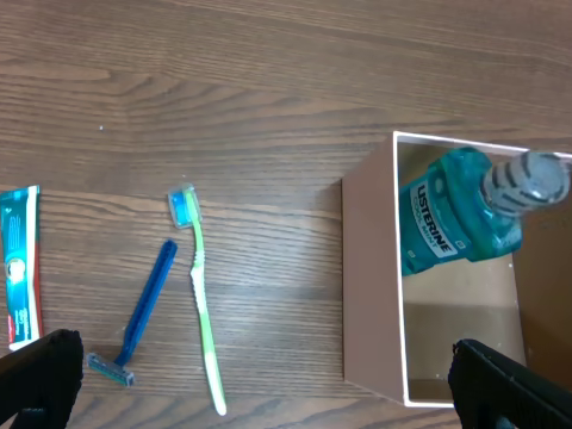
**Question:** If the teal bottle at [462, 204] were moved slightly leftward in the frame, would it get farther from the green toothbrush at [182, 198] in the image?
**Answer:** No

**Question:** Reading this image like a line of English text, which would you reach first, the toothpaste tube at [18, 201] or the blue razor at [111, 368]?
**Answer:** The toothpaste tube

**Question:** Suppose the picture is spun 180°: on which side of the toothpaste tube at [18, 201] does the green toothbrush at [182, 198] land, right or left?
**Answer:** Left

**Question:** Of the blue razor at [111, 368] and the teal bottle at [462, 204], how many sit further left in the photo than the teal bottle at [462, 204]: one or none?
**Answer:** One

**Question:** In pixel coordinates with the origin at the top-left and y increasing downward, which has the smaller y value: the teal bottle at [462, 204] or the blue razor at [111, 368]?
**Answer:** The teal bottle

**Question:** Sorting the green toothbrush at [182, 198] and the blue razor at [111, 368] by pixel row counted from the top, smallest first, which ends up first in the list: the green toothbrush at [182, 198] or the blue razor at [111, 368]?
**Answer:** The green toothbrush

